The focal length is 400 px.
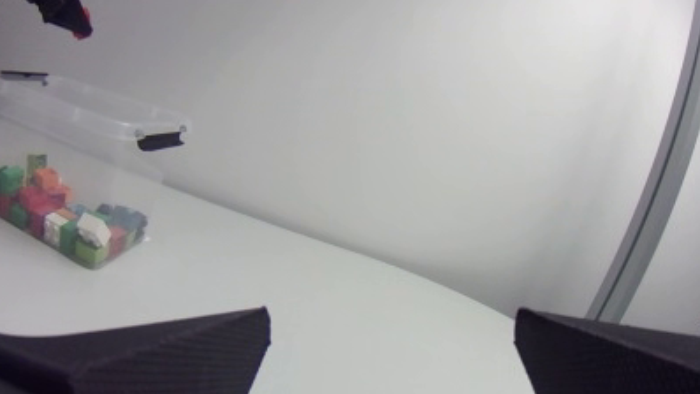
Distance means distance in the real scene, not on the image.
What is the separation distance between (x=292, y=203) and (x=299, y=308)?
333mm

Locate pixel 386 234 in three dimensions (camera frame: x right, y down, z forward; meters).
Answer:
(0.074, 0.078, 0.822)

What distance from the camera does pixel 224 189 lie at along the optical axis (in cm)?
80.1

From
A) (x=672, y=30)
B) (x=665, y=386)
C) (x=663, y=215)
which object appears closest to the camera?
(x=665, y=386)

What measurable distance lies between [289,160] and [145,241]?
0.350m

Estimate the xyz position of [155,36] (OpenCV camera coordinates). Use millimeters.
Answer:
(-421, -342, 734)

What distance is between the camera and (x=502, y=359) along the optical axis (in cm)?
53.1

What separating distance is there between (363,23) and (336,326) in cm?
56.1

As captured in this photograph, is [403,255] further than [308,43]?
Yes

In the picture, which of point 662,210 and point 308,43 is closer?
point 662,210

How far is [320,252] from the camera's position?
73.8 centimetres

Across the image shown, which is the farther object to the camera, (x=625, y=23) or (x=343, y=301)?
(x=625, y=23)

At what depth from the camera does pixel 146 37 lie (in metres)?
0.734

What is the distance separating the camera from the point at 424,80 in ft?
2.486

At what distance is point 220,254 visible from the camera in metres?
0.575

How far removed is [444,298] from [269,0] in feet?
2.203

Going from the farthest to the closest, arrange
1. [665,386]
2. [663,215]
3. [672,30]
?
[672,30]
[663,215]
[665,386]

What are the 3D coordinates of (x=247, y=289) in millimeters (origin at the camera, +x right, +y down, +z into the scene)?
(-136, 119, 503)

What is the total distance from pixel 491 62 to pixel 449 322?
0.517 metres

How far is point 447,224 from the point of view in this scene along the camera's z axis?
0.818 meters

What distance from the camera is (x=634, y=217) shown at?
0.603 meters

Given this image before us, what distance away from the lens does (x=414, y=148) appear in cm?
78.5

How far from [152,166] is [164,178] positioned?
362 mm
